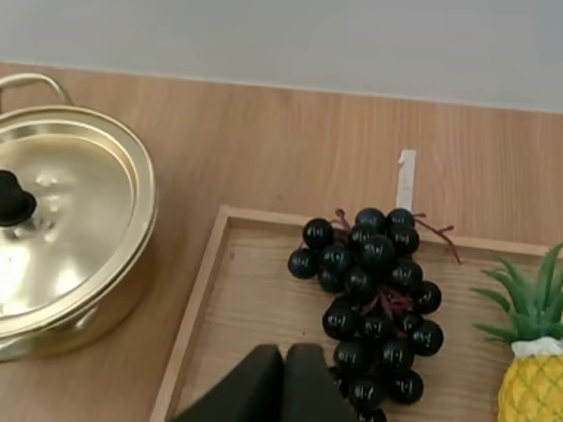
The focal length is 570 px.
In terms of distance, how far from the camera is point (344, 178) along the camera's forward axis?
447 millimetres

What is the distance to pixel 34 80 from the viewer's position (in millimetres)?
412

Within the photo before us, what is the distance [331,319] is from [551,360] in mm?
123

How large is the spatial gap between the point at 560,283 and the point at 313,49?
27.0 cm

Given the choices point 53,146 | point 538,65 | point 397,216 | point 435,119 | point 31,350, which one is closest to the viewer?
point 31,350

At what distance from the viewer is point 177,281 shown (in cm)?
41.0

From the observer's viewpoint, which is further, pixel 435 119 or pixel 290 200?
pixel 435 119

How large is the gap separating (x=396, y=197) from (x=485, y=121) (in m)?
0.112

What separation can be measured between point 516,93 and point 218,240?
0.273 metres

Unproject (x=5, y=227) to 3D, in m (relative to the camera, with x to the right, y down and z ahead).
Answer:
(-0.161, 0.010, 0.355)

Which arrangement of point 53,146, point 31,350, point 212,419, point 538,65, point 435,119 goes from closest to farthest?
point 212,419 < point 31,350 < point 53,146 < point 538,65 < point 435,119

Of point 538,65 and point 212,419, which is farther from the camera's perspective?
point 538,65

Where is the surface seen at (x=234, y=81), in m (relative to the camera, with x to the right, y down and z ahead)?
(-0.041, -0.116, 0.519)

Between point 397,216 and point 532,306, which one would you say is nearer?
point 532,306

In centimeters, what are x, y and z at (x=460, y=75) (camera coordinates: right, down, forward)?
(14.8, -11.2, 45.6)

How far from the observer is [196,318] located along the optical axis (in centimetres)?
36.8

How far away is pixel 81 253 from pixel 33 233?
0.107 ft

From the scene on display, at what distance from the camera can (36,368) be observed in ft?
1.266

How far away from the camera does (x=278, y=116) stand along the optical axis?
1.612ft

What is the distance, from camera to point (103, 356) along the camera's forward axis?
0.385 m

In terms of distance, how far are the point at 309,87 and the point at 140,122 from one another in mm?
148

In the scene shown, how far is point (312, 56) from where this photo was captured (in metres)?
0.476

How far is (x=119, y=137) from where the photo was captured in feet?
1.287
